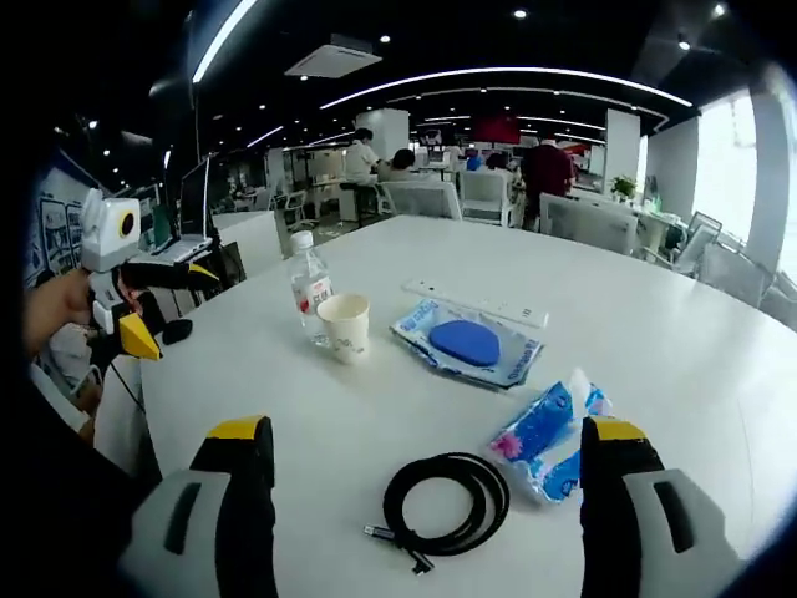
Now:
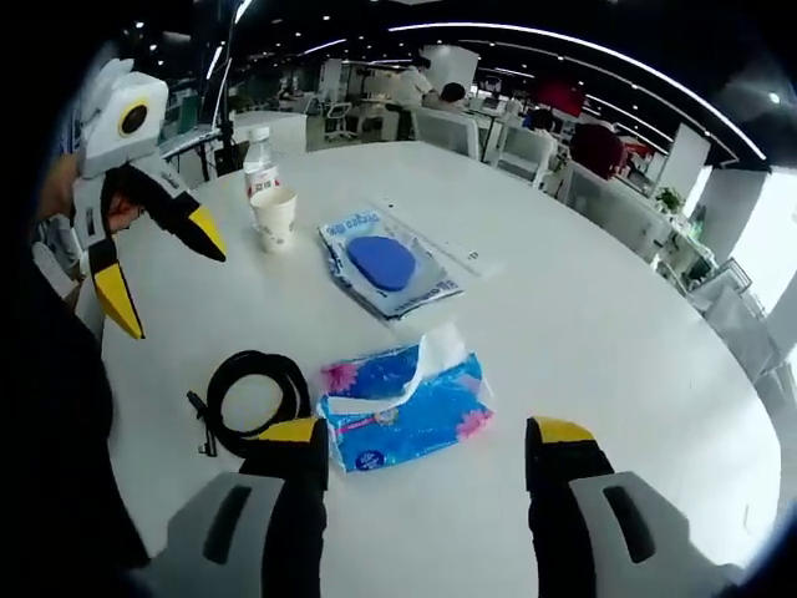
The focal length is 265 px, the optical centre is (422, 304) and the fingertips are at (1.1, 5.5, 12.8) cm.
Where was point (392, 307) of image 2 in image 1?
[505, 377]
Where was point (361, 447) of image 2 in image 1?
[561, 482]
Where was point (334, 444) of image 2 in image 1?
[540, 487]
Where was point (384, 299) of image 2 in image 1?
[493, 374]
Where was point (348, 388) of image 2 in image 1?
[520, 451]
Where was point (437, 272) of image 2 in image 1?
[514, 336]
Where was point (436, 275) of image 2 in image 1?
[516, 339]
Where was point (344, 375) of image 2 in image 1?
[511, 443]
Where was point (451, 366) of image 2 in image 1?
[588, 399]
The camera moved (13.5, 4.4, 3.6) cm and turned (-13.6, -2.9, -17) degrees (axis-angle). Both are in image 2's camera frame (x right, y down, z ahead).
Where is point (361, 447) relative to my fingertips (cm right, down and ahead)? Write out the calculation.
Match in image 1: (561, 482)
Lens distortion: too large to triangulate
Estimated depth ≈ 17.6 cm
Right of the camera ≈ -4.6 cm
Down from the camera ≈ 10.9 cm
Offset = (right, down, depth) - fingertips = (-4.6, 10.9, 17.6) - (1.1, 5.5, 12.8) = (-5.7, 5.4, 4.8) cm
Is that point where the fingertips would close? no
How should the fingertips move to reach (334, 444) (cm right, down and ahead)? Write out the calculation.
Match in image 1: (540, 487)
Lens distortion: too large to triangulate
Estimated depth ≈ 17.3 cm
Right of the camera ≈ -6.7 cm
Down from the camera ≈ 10.6 cm
Offset = (right, down, depth) - fingertips = (-6.7, 10.6, 17.3) - (1.1, 5.5, 12.8) = (-7.8, 5.1, 4.5) cm
Is that point where the fingertips would close? no
